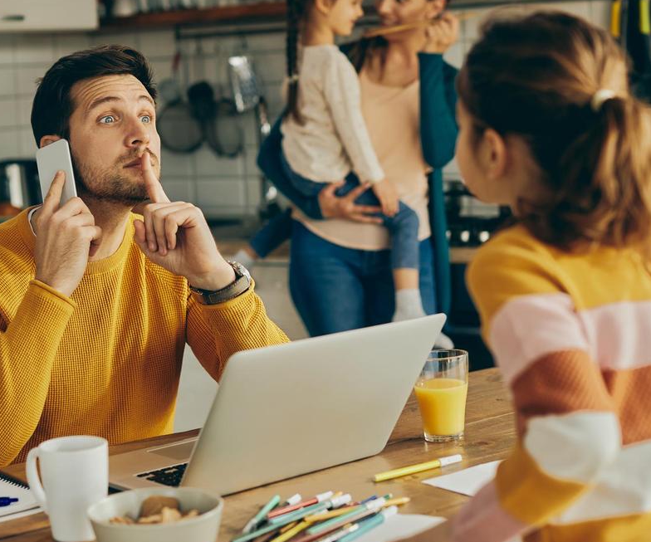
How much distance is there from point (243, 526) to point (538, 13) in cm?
60

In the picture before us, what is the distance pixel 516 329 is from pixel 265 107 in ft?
11.0

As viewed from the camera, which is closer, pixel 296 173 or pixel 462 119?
pixel 462 119

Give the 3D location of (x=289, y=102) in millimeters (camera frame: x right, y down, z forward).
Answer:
(-96, -446, 3020)

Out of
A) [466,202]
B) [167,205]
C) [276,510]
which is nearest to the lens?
[276,510]

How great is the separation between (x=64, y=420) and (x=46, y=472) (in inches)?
19.8

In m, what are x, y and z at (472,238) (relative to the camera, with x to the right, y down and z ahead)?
(0.44, -0.10, 3.42)

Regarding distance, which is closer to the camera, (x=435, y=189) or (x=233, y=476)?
(x=233, y=476)

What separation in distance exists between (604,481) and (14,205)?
344 cm

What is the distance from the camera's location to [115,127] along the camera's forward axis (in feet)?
5.72

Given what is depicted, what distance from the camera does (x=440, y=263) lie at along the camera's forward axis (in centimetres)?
306

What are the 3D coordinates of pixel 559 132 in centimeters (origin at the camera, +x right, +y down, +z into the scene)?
(20, -12, 97)

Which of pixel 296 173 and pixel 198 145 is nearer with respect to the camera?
pixel 296 173

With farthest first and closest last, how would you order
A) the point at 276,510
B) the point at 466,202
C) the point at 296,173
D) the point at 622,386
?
the point at 466,202 → the point at 296,173 → the point at 276,510 → the point at 622,386

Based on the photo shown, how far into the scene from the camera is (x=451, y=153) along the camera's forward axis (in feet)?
9.80

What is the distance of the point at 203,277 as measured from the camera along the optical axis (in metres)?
1.66

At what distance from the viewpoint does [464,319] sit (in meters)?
3.44

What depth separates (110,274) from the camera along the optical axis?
1699 millimetres

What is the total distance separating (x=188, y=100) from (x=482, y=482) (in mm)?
3224

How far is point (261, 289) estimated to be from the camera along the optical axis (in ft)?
11.9

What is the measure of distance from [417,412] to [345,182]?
139 centimetres

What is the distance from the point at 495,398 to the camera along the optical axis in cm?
174

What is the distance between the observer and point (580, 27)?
98 cm
